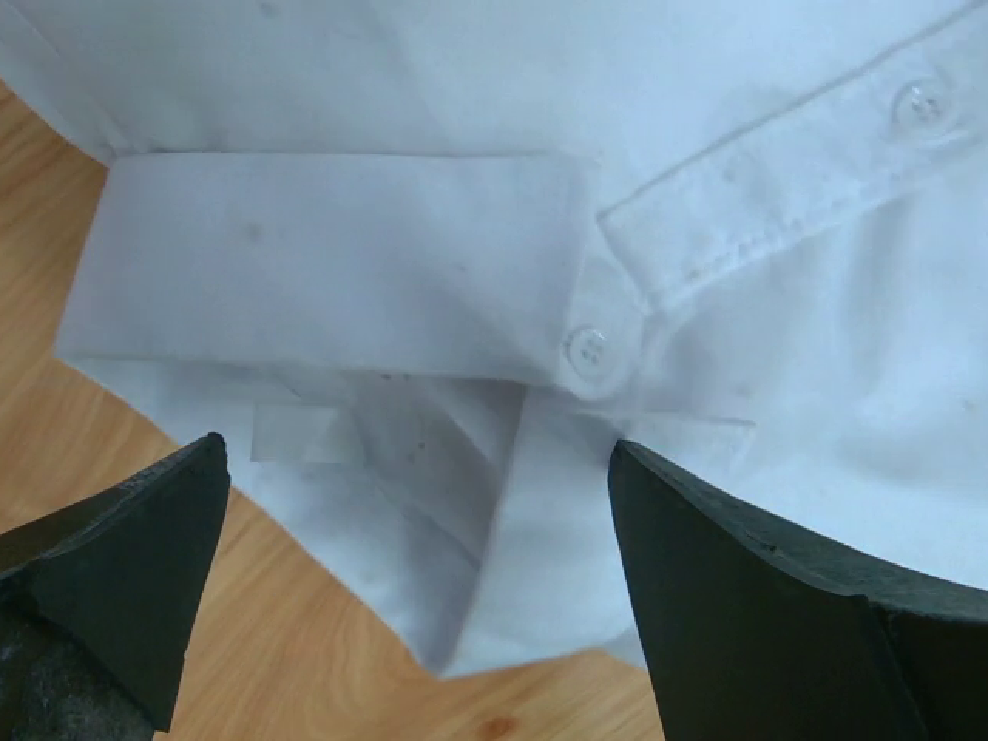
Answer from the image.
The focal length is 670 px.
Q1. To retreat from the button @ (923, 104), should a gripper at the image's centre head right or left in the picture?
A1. Left

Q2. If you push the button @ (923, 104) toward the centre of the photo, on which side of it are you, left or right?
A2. Right

